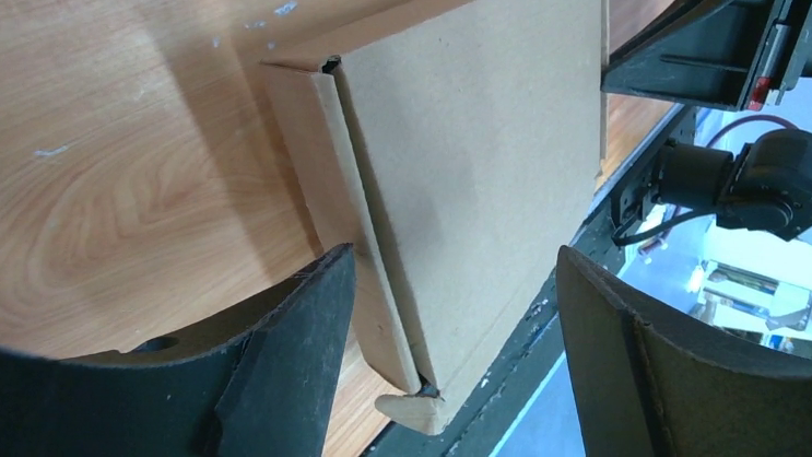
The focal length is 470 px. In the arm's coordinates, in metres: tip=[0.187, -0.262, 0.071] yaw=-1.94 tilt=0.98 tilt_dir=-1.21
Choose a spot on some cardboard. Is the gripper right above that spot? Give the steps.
Cardboard: at (438, 104)
Going straight down, the gripper lands at: (411, 238)
Error right in the picture ≈ 0.017 m
Error up in the picture ≈ 0.044 m
Picture right, in the arm's axes = (cos(yaw), sin(yaw)) = (cos(-1.94), sin(-1.94)) = (-0.361, -0.933)
Picture up, in the arm's axes = (-sin(yaw), cos(yaw)) = (0.933, -0.361)
Move = error right * picture right + error up * picture up = 0.017 * (-0.361, -0.933) + 0.044 * (0.933, -0.361) = (0.035, -0.032) m
New position = tip + move = (0.187, -0.262) + (0.035, -0.032) = (0.222, -0.294) m
Distance to move = sqrt(0.035^2 + (-0.032)^2) = 0.047 m
Lined up (within 0.02 m)? 0.047 >= 0.02, so no
